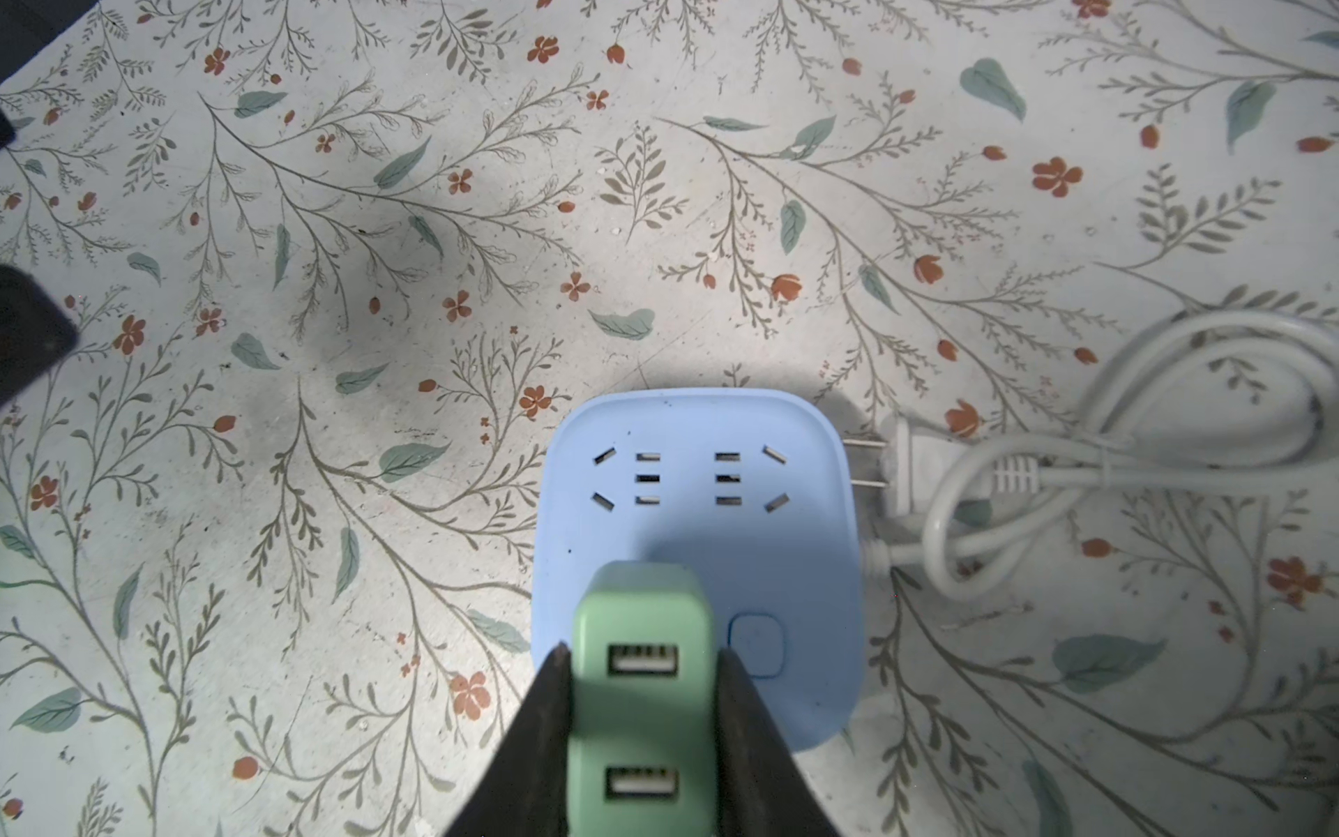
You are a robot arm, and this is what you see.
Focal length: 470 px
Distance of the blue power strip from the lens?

143 millimeters

